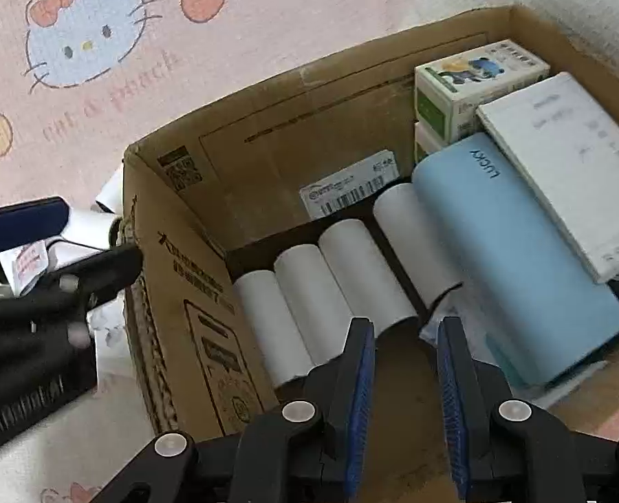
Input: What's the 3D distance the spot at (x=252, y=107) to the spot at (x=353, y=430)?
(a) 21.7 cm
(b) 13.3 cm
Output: a
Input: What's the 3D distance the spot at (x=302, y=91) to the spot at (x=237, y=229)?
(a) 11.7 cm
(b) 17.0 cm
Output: a
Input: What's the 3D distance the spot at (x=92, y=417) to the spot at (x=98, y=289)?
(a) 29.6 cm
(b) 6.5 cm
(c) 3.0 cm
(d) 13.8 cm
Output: a
